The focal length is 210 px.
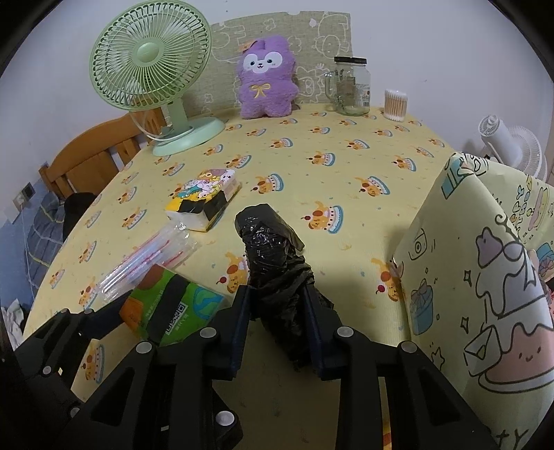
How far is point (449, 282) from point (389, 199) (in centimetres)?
14.7

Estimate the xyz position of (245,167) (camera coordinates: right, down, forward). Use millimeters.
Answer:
(-39, -93, 269)

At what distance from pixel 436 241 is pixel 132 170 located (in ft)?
1.580

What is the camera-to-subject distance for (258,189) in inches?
9.11

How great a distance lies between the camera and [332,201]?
0.203 metres

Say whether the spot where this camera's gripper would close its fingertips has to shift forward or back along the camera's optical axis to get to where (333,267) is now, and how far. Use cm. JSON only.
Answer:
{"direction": "forward", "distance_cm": 2.4}

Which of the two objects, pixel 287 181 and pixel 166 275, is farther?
pixel 287 181

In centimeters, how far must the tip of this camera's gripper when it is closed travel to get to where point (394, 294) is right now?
8.3

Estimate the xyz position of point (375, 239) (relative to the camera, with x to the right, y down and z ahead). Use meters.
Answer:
(0.084, 0.001, 0.164)

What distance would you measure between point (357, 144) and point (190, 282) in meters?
0.294

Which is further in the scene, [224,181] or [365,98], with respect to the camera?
[365,98]

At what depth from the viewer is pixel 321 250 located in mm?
165

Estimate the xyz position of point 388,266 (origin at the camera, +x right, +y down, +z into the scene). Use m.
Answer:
(0.086, 0.021, 0.146)

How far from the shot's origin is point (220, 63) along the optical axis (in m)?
0.403

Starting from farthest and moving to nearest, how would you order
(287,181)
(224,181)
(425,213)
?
(287,181), (224,181), (425,213)

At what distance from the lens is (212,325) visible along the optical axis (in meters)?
0.085

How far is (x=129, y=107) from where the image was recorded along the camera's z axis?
0.814 feet

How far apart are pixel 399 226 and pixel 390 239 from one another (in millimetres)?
20

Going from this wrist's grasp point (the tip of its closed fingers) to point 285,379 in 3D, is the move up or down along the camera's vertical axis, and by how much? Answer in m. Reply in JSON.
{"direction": "down", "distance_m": 0.046}

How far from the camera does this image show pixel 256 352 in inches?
4.65

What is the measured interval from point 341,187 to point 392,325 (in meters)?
0.149

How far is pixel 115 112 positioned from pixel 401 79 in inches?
34.45

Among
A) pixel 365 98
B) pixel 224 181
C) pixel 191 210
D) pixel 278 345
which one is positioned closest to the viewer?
pixel 278 345

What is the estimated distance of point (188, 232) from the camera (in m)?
0.197

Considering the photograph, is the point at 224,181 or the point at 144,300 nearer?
the point at 144,300

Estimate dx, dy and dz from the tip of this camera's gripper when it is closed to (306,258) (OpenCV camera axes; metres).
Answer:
(0.022, -0.021, 0.032)

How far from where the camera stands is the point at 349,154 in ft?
0.873
